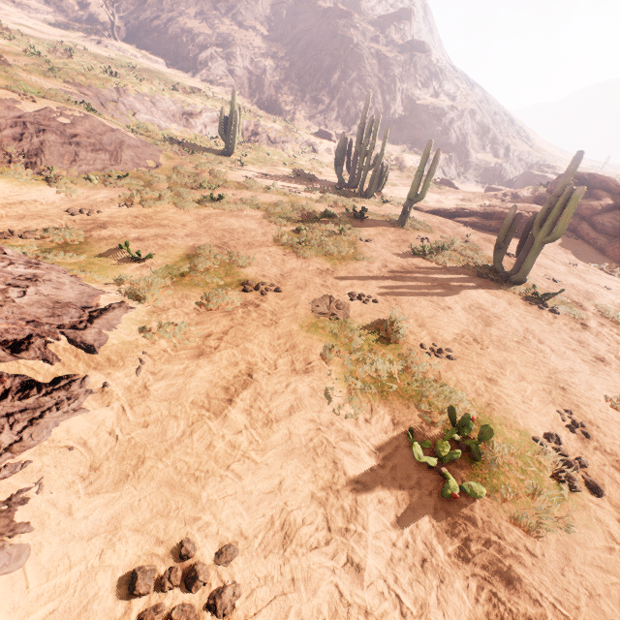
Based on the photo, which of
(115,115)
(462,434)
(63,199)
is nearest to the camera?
(462,434)

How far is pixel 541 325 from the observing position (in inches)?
302

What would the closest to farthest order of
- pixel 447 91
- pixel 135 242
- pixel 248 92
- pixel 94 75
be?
pixel 135 242
pixel 94 75
pixel 248 92
pixel 447 91

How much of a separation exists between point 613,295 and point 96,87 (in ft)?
101

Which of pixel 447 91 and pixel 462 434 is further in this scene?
pixel 447 91

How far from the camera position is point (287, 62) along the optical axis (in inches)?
1982

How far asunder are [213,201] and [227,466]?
1079 centimetres

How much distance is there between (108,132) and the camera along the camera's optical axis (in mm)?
13695

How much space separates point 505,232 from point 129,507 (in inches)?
440

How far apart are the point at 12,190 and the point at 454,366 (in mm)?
13079

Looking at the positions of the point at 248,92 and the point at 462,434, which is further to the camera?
the point at 248,92

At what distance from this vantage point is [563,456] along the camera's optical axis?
416 cm

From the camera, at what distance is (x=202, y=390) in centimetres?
399

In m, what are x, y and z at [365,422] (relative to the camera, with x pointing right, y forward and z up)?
(0.73, 4.09, -1.49)

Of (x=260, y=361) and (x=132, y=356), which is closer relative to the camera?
(x=132, y=356)

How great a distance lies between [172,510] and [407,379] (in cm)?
361

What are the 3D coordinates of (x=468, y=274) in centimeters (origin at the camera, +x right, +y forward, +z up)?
(520, 1017, 116)

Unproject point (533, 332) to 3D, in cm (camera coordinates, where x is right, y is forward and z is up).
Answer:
(522, 725, -53)

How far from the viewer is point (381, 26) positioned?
5788 centimetres

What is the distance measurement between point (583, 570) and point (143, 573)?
13.0 ft

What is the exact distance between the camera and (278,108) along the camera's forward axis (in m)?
44.2

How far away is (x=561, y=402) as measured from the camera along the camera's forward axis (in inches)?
204

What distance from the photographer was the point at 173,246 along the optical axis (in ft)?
25.9
